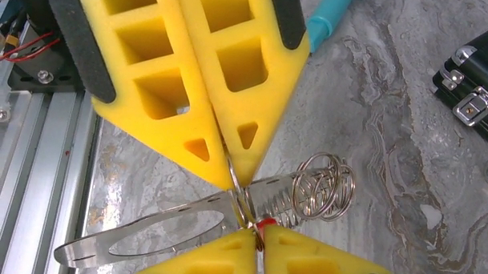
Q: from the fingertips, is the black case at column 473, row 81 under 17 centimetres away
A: No
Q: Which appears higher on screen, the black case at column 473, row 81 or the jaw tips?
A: The black case at column 473, row 81
